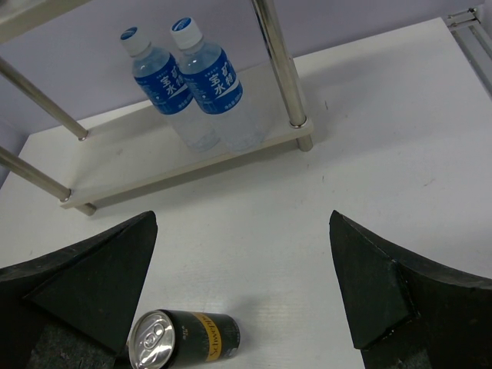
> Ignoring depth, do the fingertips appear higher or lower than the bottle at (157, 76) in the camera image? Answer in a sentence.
The fingertips are lower in the camera image.
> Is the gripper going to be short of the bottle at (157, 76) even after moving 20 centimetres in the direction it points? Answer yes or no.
yes
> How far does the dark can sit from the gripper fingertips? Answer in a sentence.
It's 19.9 centimetres.
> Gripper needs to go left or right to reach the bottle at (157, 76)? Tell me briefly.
Going by the photo, left.
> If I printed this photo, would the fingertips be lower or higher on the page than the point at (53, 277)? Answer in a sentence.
In the photo, the fingertips appear higher than the point at (53, 277).
